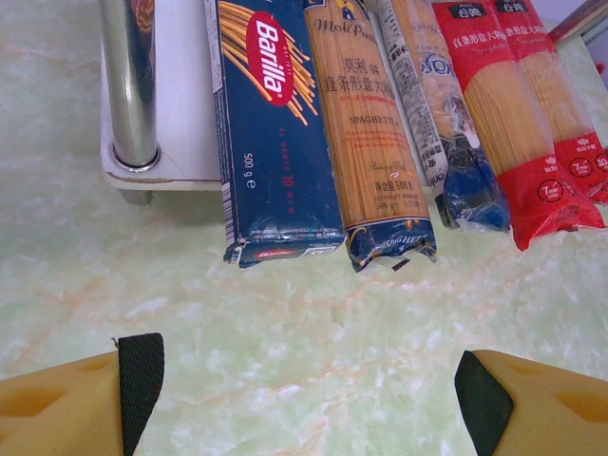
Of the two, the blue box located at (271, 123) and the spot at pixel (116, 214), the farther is the spot at pixel (116, 214).
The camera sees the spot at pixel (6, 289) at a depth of two hundred forty-two millimetres.
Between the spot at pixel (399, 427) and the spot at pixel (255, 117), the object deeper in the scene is the spot at pixel (399, 427).
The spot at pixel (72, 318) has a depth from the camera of two hundred fifty-one millimetres.
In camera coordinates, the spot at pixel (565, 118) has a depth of three hundred eighty-two millimetres.
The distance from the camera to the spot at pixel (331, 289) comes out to three hundred thirty-two millimetres.
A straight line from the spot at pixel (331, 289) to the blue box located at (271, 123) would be one hundred fifty-nine millimetres long.
